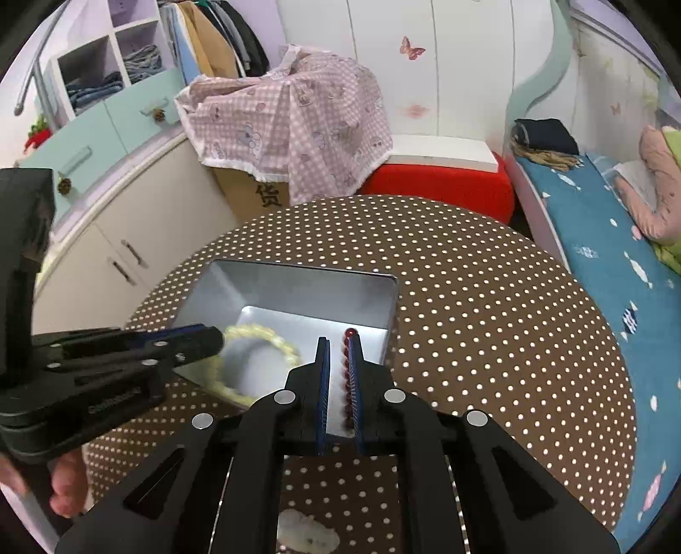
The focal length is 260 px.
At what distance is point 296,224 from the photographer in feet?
1.05

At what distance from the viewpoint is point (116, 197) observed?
21.88 inches

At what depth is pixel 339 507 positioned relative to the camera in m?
0.13

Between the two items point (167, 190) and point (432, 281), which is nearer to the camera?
point (432, 281)

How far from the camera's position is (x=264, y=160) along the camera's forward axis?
732 mm

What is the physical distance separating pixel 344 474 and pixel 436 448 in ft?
0.42

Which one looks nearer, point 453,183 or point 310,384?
point 310,384

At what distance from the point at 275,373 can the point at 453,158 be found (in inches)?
47.05

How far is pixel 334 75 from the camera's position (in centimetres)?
75.7

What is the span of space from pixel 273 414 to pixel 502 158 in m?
1.62

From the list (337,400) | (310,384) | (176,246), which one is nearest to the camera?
(310,384)

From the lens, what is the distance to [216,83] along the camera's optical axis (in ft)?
2.30

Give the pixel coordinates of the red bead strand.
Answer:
[345, 362]

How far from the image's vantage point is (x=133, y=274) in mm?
658

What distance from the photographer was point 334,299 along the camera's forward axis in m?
0.19

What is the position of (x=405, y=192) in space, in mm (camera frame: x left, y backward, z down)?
(-327, -1154, -427)

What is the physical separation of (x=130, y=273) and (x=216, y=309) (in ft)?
2.29

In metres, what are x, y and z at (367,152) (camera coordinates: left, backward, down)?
(-0.142, -1.060, -0.583)

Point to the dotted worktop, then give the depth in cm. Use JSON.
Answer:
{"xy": [490, 320], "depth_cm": 19.3}
